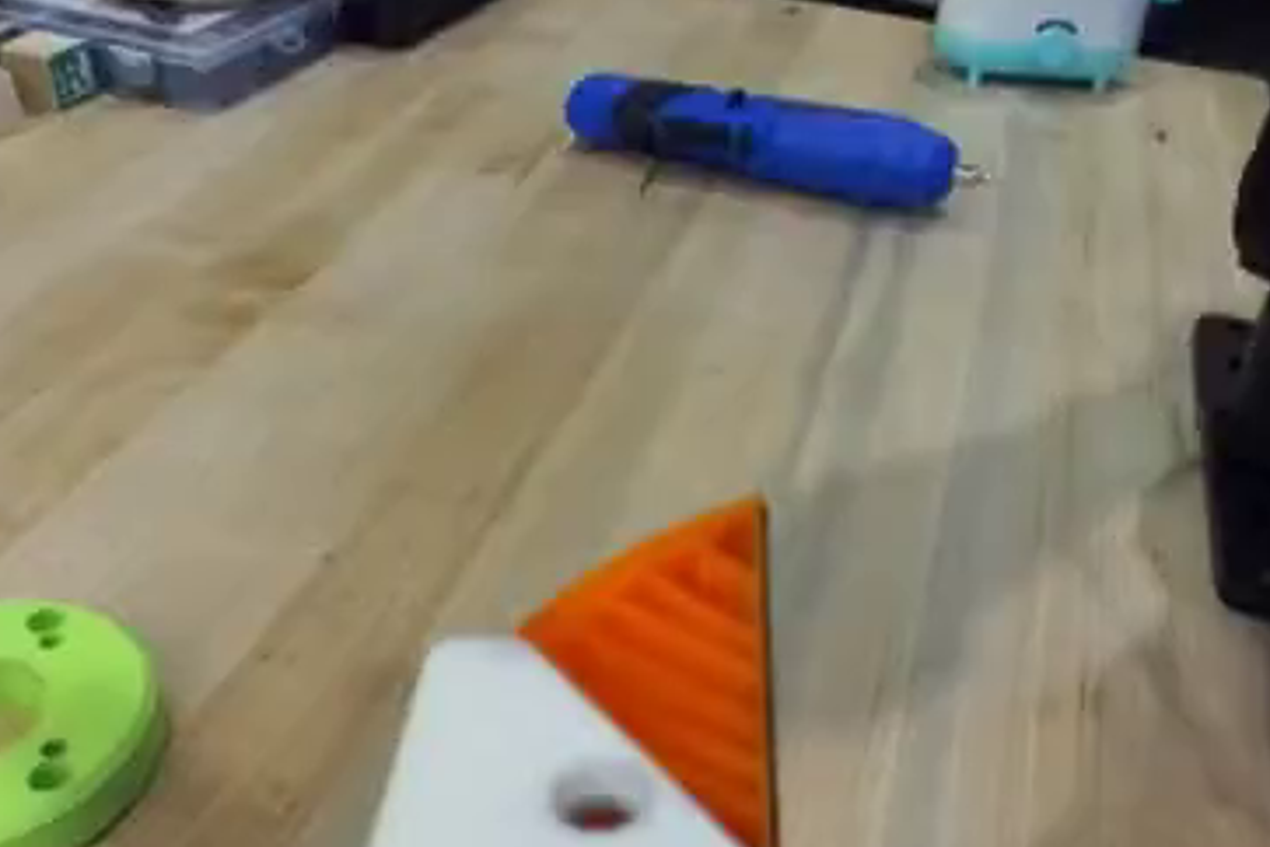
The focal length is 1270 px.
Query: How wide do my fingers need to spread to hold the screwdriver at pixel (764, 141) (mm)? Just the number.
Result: 44
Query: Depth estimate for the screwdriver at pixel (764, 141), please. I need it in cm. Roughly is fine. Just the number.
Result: 65
